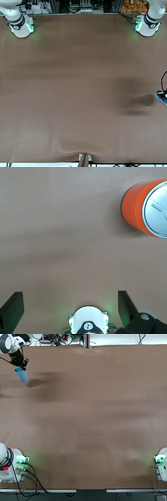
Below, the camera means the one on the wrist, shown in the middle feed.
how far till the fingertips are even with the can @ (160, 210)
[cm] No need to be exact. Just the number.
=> 30
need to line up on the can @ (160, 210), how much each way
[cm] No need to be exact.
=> right: 23; up: 10
